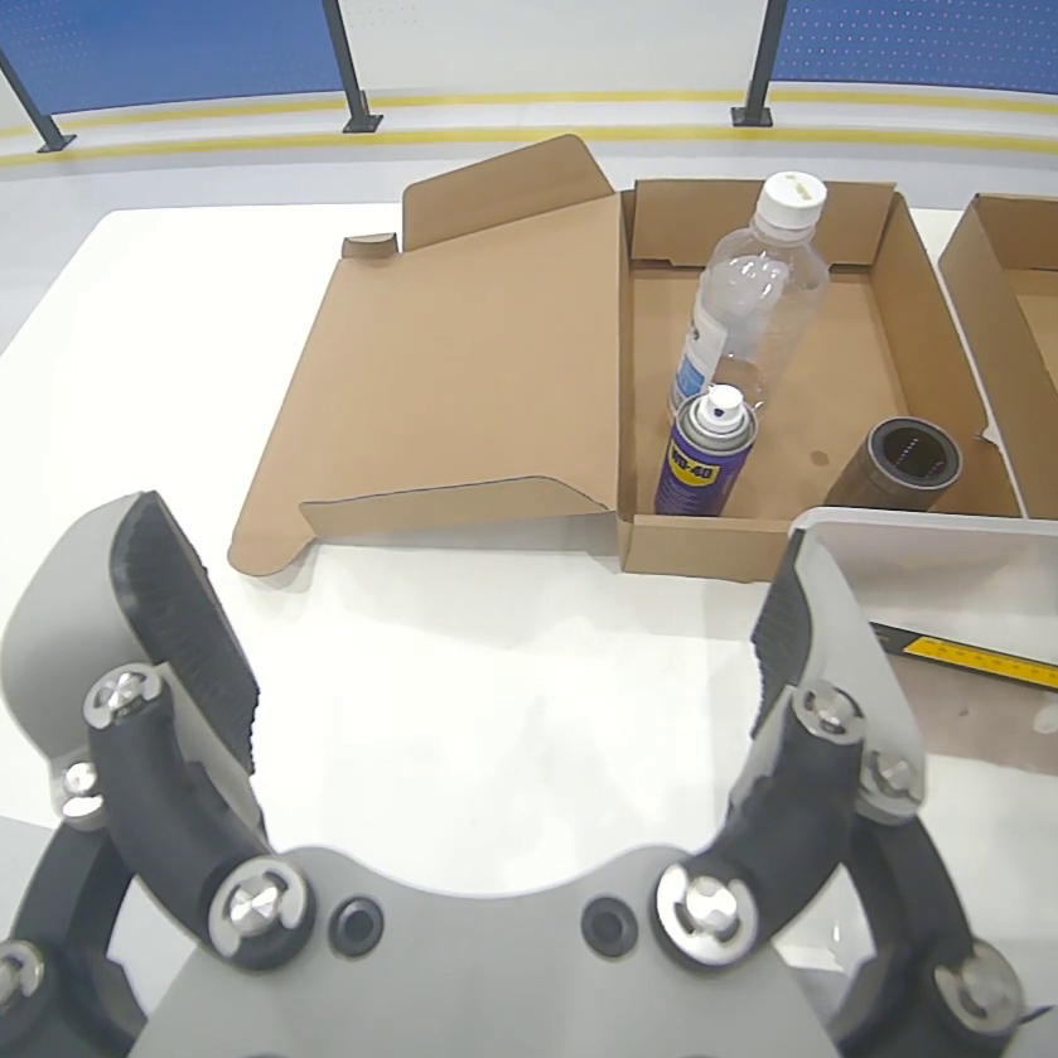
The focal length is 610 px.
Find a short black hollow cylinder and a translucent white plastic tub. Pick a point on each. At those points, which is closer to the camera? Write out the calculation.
Short black hollow cylinder: pixel (898, 464), depth: about 35.1 cm
Translucent white plastic tub: pixel (1010, 530), depth: about 27.7 cm
Depths: 27.7 < 35.1
Answer: translucent white plastic tub
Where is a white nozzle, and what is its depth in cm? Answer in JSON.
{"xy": [724, 407], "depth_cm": 31.0}
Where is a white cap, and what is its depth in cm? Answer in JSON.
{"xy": [792, 204], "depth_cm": 27.9}
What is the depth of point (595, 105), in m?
2.187
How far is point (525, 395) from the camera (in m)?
0.408
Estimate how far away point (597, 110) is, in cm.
217.4
